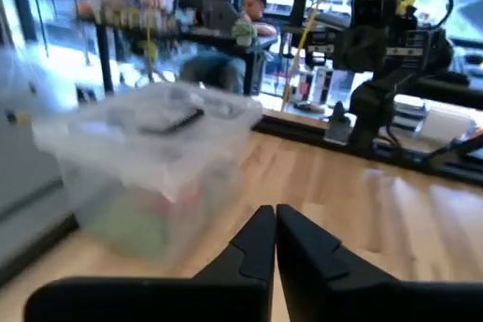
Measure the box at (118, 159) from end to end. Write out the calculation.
Actual size ≈ 29.5 cm
Edges: (34, 140), (233, 187)
Apparent size = √((233 − 34)² + (187 − 140)²) = 204 px
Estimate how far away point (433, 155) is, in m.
0.656
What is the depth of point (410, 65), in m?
0.458
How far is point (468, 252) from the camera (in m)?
0.456
